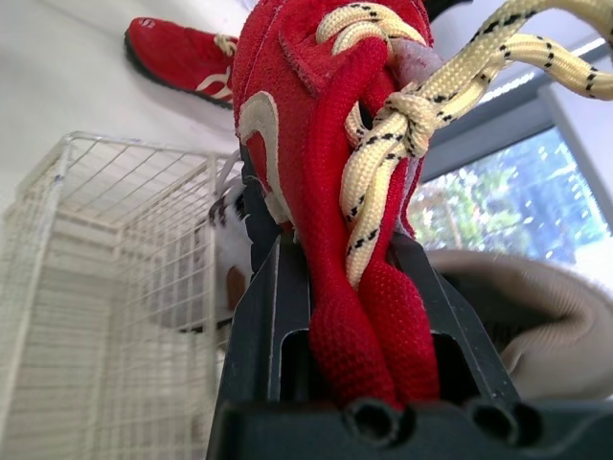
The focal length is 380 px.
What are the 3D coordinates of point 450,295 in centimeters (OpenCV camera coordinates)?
(2.4, 1.1, 6.3)

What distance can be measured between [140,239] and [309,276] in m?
0.260

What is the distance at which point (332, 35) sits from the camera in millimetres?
82

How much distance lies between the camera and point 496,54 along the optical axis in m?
0.061

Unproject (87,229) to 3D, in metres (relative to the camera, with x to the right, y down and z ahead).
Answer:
(-0.156, -0.001, 0.262)

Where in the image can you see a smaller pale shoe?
(228, 241)

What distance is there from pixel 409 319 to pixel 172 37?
390 millimetres

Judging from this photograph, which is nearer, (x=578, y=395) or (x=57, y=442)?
(x=578, y=395)

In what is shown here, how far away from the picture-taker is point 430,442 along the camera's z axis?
44mm

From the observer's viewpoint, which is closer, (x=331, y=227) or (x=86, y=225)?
(x=331, y=227)

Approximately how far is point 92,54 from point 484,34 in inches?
14.47

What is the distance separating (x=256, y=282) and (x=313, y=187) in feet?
0.063

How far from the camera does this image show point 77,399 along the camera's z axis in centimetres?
21.9

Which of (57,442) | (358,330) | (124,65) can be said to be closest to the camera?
(358,330)

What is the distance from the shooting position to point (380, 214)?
62 millimetres

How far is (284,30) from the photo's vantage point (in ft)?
0.300

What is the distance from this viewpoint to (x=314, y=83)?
7.0 cm

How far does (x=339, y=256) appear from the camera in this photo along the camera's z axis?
0.062 metres
